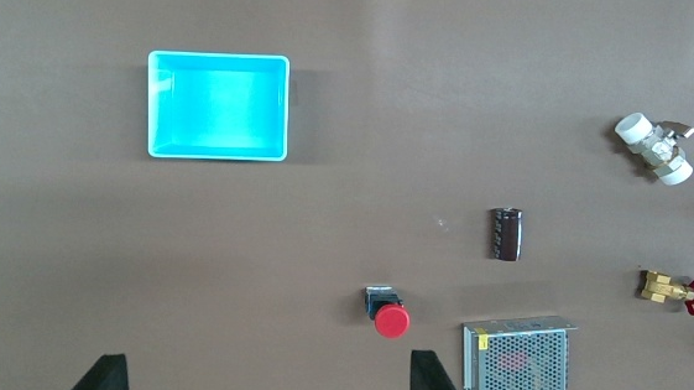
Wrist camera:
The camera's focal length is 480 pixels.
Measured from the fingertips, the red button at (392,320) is 38.8 centimetres away.
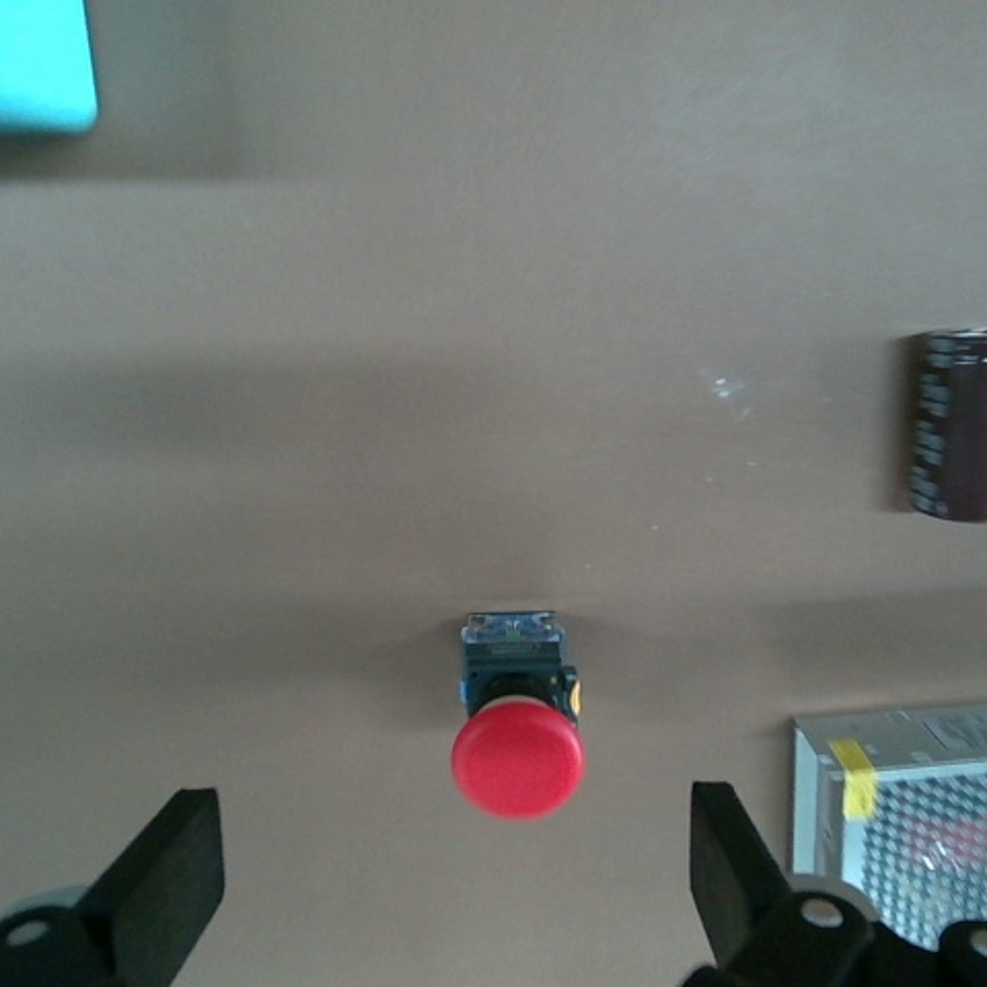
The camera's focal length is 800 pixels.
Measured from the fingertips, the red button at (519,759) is 6.8 centimetres away.
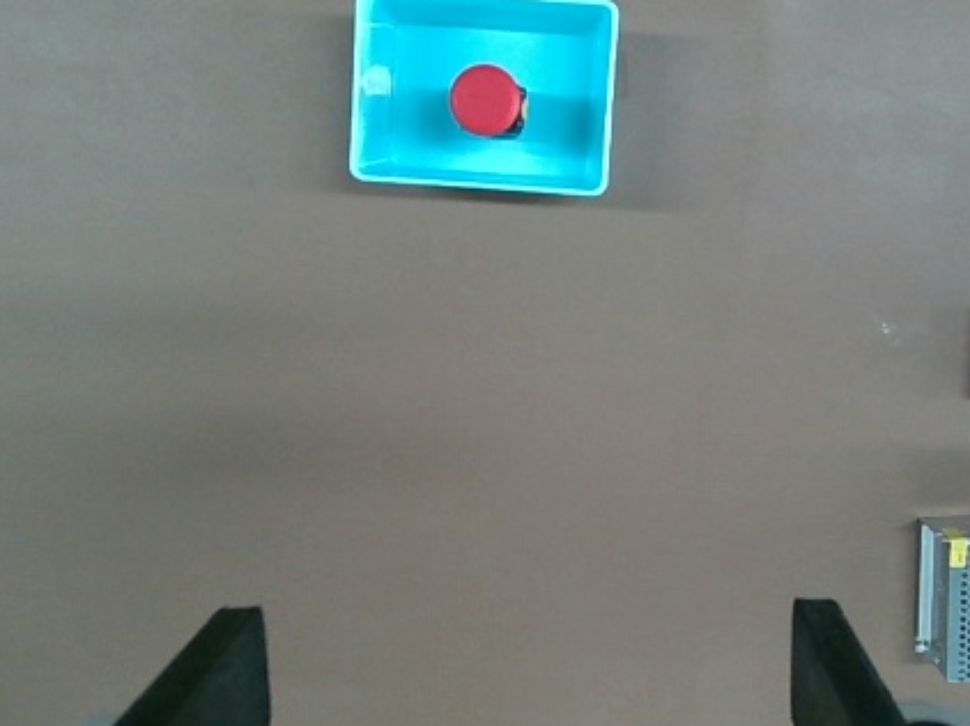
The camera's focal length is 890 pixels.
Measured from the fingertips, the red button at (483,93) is 36.4 centimetres away.
